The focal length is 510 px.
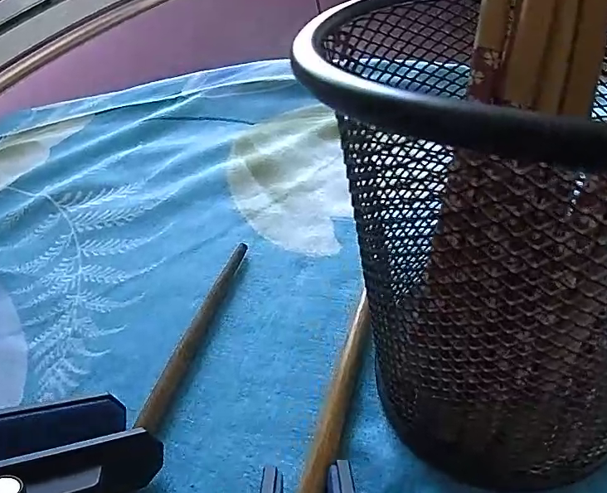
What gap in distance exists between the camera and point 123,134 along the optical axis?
325mm

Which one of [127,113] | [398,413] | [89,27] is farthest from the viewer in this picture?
[89,27]

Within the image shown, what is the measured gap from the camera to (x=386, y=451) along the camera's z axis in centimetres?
12.4

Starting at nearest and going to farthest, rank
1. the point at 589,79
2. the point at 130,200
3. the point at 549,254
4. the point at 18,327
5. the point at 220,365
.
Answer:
1. the point at 549,254
2. the point at 589,79
3. the point at 220,365
4. the point at 18,327
5. the point at 130,200

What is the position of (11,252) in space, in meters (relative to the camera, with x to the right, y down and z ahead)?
(-0.163, -0.004, 0.254)

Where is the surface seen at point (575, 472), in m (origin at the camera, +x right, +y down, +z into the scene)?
(0.067, 0.052, 0.102)

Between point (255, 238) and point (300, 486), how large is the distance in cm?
11.1

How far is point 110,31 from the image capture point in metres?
0.699

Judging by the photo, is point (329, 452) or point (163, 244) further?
point (163, 244)

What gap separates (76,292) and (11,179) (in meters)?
0.188

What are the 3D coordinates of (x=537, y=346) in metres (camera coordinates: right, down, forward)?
(0.042, 0.016, 0.083)

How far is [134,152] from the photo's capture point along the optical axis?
300 mm

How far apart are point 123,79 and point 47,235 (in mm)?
572

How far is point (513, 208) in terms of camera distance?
0.224 feet

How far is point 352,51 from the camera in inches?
4.05

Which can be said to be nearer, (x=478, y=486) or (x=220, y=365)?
(x=478, y=486)

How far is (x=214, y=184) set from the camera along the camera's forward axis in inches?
9.64

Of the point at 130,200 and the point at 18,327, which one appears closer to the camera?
the point at 18,327

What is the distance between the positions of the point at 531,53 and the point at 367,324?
96 mm

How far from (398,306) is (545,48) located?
0.222 feet

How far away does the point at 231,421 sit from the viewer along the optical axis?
0.142m

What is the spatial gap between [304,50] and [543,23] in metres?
0.057

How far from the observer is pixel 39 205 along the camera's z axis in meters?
0.285
